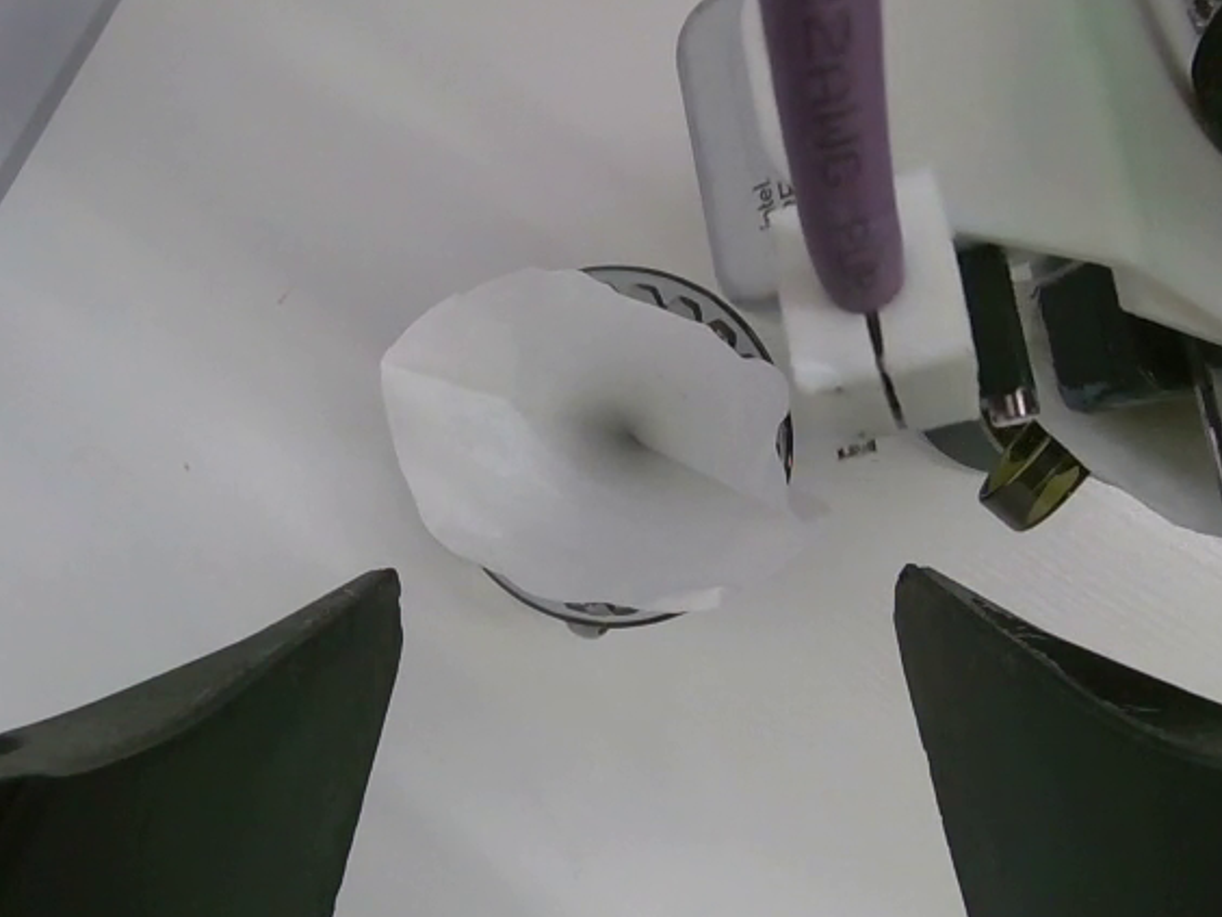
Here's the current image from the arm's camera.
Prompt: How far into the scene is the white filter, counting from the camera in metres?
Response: About 0.302 m.

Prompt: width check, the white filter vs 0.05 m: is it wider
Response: yes

